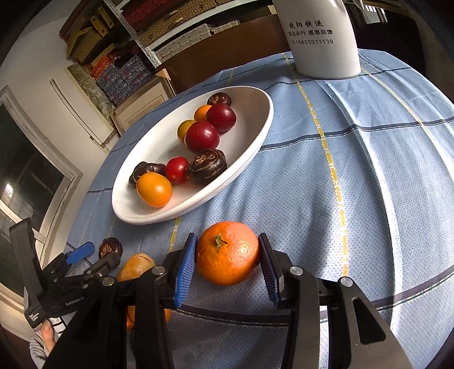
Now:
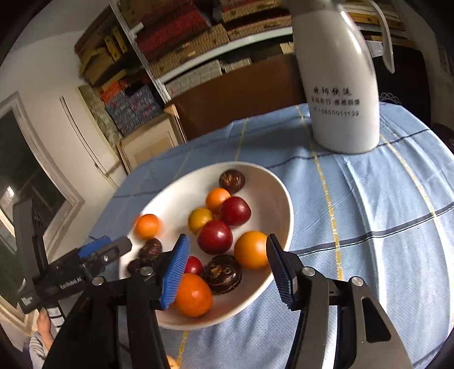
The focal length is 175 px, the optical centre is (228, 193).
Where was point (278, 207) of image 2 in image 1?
[260, 108]
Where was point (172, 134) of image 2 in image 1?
[165, 96]
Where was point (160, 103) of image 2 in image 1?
[151, 69]
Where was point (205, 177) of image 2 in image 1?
[195, 105]
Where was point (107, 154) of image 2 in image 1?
[101, 126]
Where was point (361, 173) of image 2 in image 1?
[342, 90]
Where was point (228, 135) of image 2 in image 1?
[217, 80]
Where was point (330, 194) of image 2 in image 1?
[312, 103]
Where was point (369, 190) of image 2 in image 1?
[349, 100]
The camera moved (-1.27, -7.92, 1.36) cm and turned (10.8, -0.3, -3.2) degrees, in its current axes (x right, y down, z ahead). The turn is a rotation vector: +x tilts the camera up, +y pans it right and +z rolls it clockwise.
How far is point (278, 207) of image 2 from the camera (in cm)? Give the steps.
In image 1: (260, 108)
Lens distortion: too large to triangulate
Depth by eye ≈ 19.6 cm
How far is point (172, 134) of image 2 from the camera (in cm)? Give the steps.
In image 1: (165, 96)
Lens distortion: too large to triangulate
Depth by eye ≈ 109.0 cm
